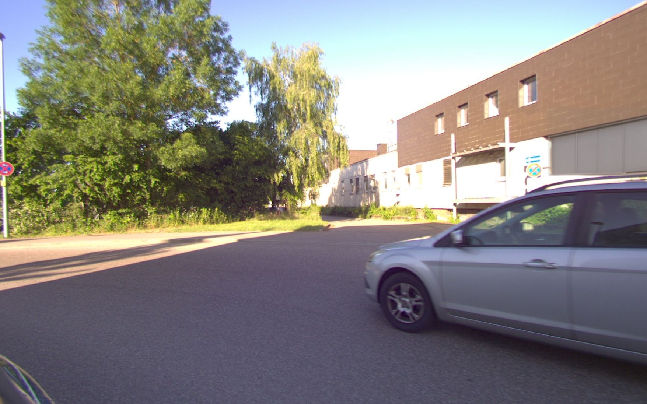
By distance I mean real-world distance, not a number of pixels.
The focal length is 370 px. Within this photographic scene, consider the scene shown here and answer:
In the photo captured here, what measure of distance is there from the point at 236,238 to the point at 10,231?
38.8ft

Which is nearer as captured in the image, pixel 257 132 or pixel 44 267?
pixel 44 267

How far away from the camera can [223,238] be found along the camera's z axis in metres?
13.3

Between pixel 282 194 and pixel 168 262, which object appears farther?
pixel 282 194

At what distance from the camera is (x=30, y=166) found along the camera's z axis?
54.7ft

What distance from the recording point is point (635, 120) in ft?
42.7

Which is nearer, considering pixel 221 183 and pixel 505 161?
pixel 505 161

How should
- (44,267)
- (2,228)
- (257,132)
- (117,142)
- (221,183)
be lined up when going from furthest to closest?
(257,132) > (221,183) > (2,228) > (117,142) > (44,267)

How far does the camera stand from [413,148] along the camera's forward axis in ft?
87.5

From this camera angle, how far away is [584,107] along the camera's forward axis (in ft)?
47.4

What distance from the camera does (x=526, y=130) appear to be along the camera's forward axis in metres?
17.2

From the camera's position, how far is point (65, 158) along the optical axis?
15844 mm

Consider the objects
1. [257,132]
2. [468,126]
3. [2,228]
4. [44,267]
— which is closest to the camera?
[44,267]

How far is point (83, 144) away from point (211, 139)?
237 inches

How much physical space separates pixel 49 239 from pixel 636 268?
18.8 m

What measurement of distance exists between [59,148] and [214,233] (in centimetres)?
758

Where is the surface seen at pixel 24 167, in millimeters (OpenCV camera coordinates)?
(-14168, -1589, 17202)

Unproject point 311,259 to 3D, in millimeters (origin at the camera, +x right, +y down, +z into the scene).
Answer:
(-291, 1320, 8704)

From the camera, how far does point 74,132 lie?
16.4 m

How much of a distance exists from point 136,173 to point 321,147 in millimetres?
10867

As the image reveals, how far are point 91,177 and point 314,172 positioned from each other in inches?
588

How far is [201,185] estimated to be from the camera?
21.5 metres

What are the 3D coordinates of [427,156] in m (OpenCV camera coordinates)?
(7.09, -3.01, 25.18)
